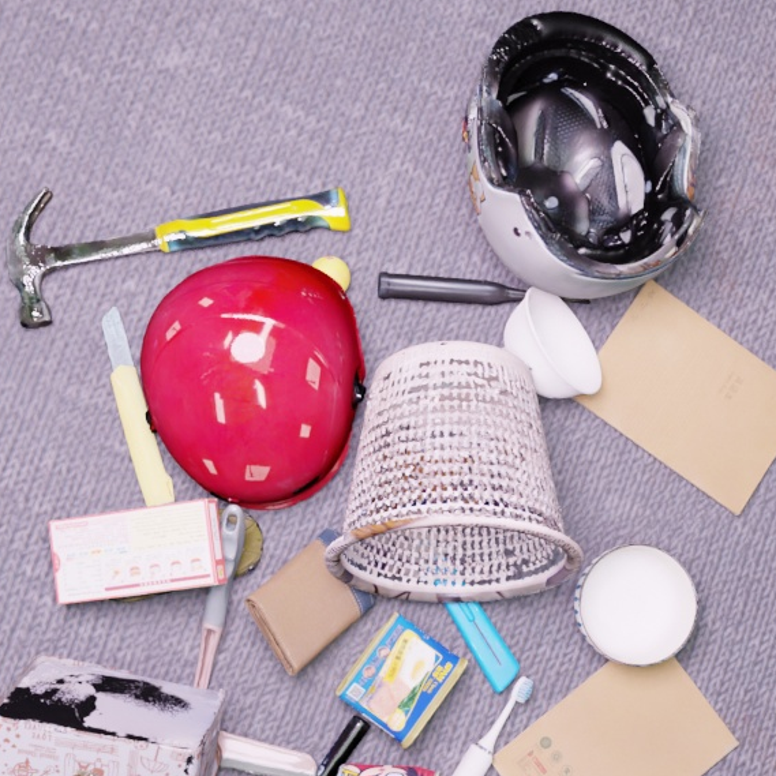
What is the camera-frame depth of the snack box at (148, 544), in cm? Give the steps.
Edges: (50, 564), (221, 541)
True size across the line of sight: about 15.4 cm
Size in pixels = sqrt((221 - 50)^2 + (564 - 541)^2) = 173 px
Focal length: about 1250 px
Distance from the camera = focal length * true size / size in pixels = 1250 * 15.4 / 173 = 111.3 cm
